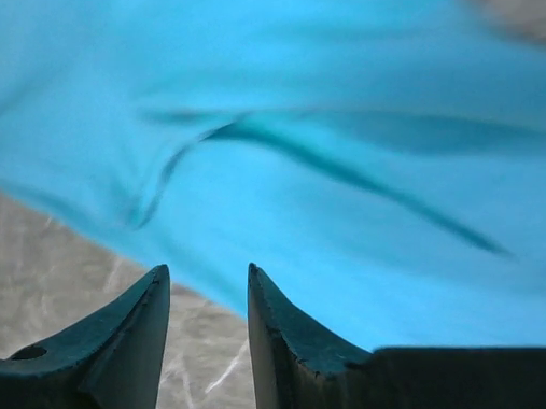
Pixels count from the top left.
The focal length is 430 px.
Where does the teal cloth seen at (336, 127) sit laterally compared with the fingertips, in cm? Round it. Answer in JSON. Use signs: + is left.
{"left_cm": -6}
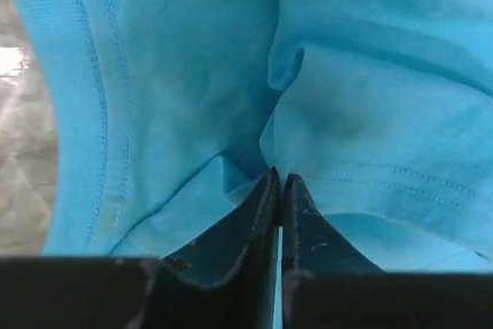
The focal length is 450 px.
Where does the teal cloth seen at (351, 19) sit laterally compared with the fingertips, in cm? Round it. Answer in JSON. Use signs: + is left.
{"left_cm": -2}
